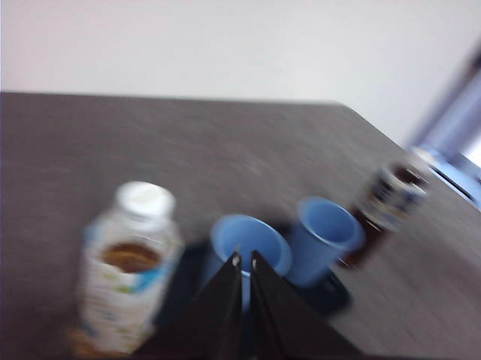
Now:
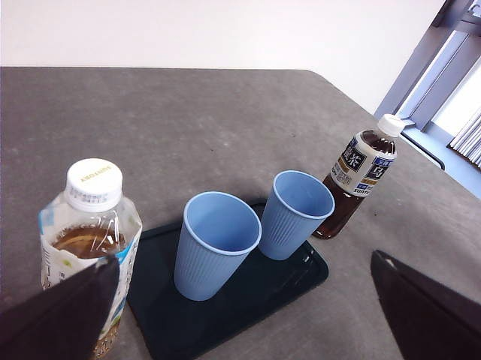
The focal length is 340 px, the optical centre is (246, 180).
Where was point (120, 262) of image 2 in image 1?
[157, 277]
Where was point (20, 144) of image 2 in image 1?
[66, 164]
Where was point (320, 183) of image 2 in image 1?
[345, 211]
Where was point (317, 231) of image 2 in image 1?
[341, 259]
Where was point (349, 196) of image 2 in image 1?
[373, 225]
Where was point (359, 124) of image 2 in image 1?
[386, 155]
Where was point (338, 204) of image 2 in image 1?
[362, 233]
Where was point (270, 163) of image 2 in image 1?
[296, 190]
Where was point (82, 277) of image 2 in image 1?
on the gripper
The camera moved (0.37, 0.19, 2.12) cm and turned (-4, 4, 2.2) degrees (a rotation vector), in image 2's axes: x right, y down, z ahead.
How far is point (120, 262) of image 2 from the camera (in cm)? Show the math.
Match in image 1: (157, 277)
Lens distortion: small
With the camera's turn undone = (157, 277) rotated by (4, -4, -2.2) degrees = (136, 257)
Disparity in x = 136 - 120 = 16 px
Pixels from centre = 136 - 246 = -110 px
Depth = (focal length × move right - pixels from centre × move ahead) / disparity = (340 × 0.37 - (-110) × 2.12) / 16 = (125.8 - (-233.2)) / 16 = 359 / 16 = 22.4 cm
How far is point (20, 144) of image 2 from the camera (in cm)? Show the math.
Match in image 1: (66, 164)
Lens distortion: small
With the camera's turn undone = (66, 164) rotated by (4, -4, -2.2) degrees = (32, 147)
Disparity in x = 32 - 20 = 12 px
Pixels from centre = 32 - 246 = -214 px
Depth = (focal length × move right - pixels from centre × move ahead) / disparity = (340 × 0.37 - (-214) × 2.12) / 12 = (125.8 - (-453.68)) / 12 = 579.48 / 12 = 48.3 cm
